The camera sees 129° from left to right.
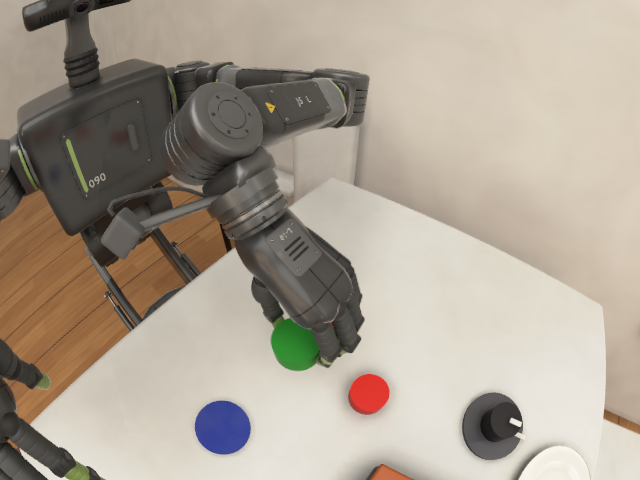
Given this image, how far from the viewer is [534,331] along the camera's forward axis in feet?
1.371

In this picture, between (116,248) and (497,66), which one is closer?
(116,248)

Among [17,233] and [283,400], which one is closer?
[283,400]

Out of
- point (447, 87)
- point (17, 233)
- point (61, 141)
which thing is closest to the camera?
point (61, 141)

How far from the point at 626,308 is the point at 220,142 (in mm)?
1305

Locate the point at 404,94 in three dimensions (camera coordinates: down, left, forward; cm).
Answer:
(-45.5, -26.4, 78.1)

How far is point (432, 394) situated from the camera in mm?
352

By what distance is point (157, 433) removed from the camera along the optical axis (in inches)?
11.33

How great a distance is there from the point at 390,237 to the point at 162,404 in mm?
536

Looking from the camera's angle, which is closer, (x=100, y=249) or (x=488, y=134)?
(x=100, y=249)

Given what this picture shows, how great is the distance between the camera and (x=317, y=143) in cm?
77.9

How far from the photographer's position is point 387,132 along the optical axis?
0.896 meters

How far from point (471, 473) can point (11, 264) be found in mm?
3051

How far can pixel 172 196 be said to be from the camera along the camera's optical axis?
203.1cm

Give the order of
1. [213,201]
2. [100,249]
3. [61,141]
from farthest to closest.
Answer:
[100,249] → [61,141] → [213,201]

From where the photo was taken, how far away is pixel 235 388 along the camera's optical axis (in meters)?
0.356

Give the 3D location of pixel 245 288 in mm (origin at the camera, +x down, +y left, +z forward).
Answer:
(87, 134, 492)

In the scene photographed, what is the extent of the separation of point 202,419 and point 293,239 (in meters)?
0.298

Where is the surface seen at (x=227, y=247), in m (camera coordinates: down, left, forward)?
(0.036, 0.446, 1.319)

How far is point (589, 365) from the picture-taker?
0.342 meters

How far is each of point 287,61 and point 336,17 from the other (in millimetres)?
281

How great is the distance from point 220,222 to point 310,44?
934 mm

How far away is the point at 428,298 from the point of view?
484 mm
